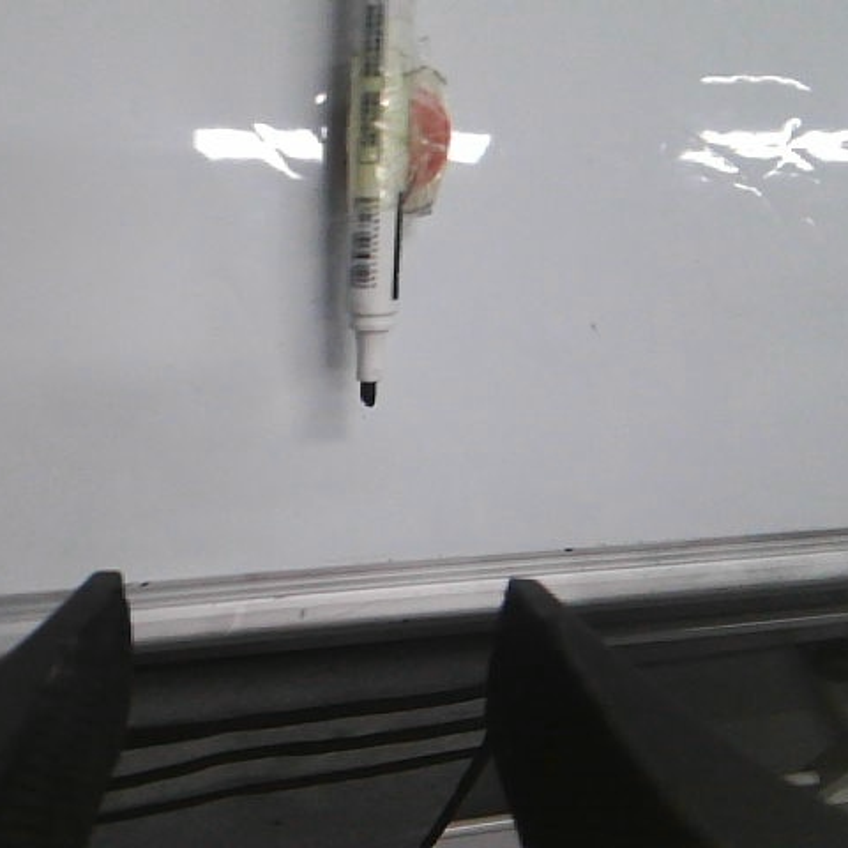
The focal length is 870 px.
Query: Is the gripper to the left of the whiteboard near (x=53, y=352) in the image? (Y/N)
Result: N
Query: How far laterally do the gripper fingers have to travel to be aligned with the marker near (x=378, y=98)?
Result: Right 0.018 m
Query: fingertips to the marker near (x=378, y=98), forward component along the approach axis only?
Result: 0.138 m
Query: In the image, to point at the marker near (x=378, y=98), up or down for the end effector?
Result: Up
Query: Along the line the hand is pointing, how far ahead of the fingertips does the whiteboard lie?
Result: 0.136 m
